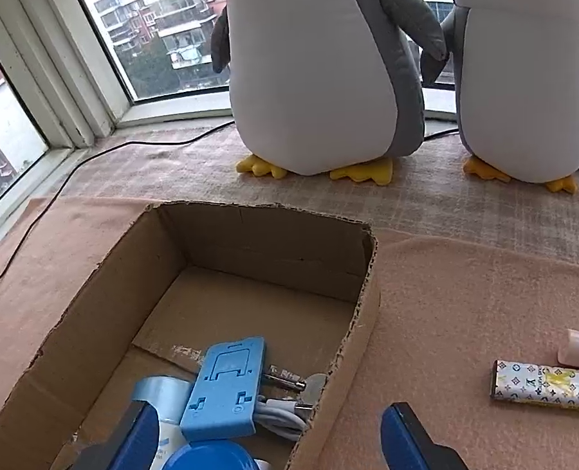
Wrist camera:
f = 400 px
Of pixel (296, 40) and pixel (206, 11), which has the smaller depth? Answer: Pixel (296, 40) is the nearer one.
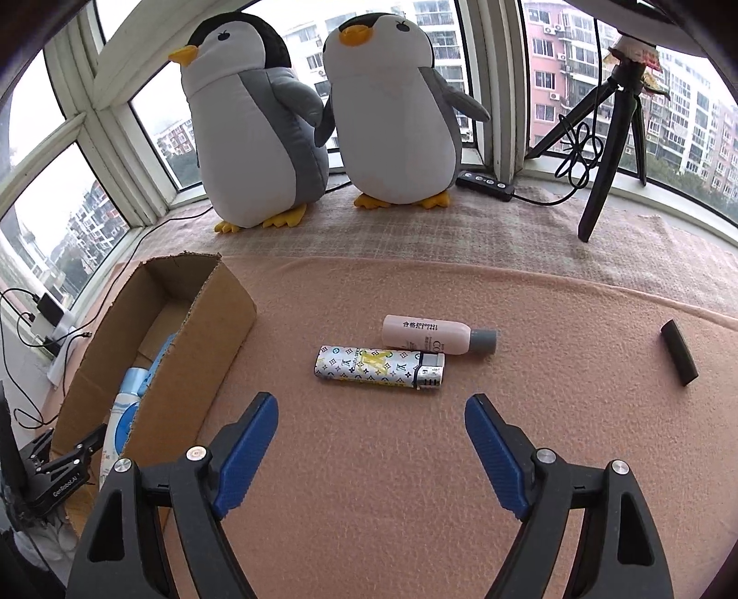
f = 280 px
Of pixel (421, 460) and pixel (520, 325), which has the smaller depth? Answer: Pixel (421, 460) is the nearer one.
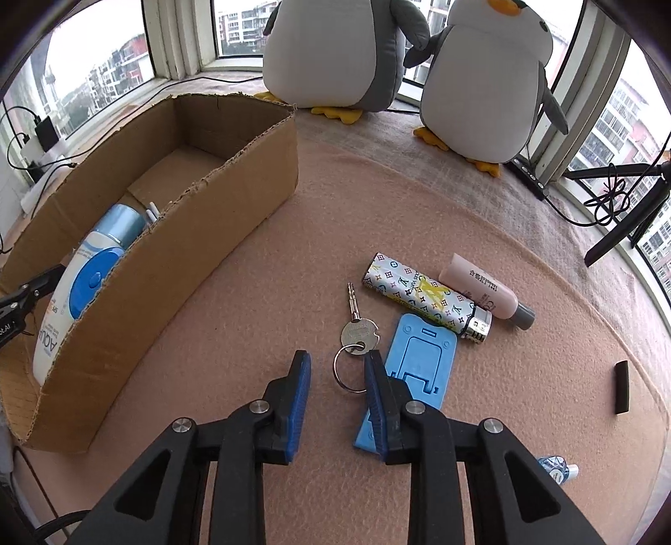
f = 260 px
Of pixel (396, 125) and pixel (488, 291), which has the smaller depth? Answer: Pixel (488, 291) is the nearer one.
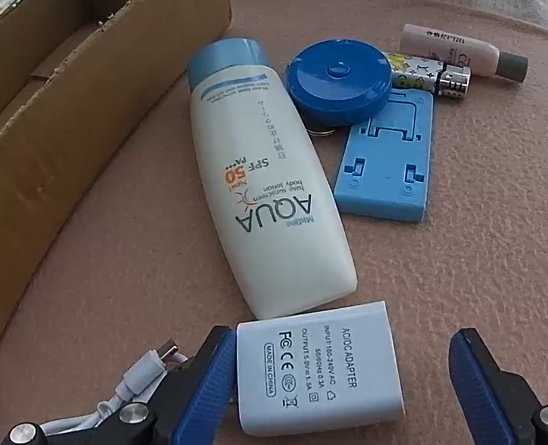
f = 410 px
Of pixel (385, 183) and pixel (486, 56), which has the smaller depth? Answer: Pixel (385, 183) is the nearer one.
